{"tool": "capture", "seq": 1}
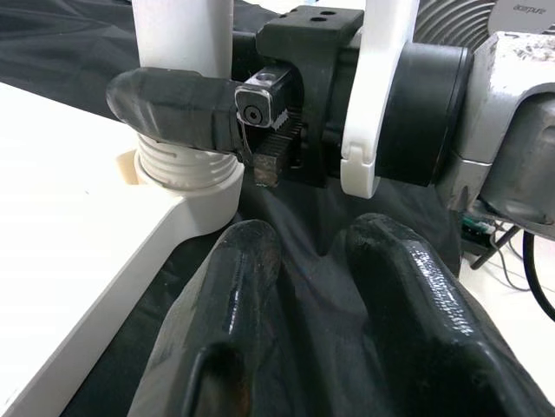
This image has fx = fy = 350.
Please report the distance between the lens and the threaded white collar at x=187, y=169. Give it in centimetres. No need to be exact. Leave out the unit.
17
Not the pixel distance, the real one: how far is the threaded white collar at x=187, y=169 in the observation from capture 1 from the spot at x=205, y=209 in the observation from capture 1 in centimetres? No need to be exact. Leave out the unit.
3
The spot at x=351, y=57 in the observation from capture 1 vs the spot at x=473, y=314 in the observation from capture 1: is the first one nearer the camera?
no
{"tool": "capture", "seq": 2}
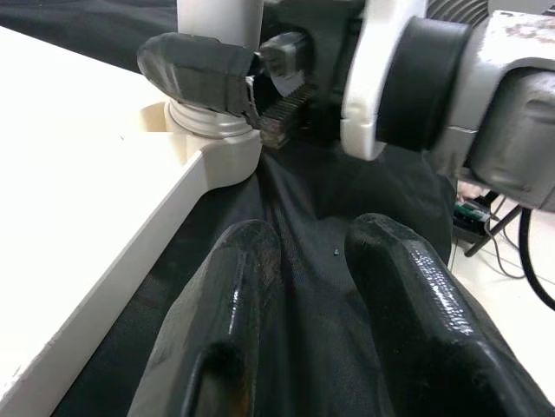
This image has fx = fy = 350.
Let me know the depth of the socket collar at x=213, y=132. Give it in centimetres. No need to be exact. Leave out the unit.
19
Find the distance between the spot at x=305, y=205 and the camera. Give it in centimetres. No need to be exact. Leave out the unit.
24
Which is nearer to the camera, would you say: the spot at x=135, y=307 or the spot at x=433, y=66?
spot at x=433, y=66
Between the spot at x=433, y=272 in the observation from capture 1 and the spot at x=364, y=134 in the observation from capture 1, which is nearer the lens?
spot at x=433, y=272 in the observation from capture 1
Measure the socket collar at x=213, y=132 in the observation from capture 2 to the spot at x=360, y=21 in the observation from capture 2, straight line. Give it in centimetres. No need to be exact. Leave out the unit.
10
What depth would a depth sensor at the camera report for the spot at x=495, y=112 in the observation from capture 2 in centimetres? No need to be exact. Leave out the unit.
10
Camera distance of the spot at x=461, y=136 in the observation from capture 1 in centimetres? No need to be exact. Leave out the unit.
10
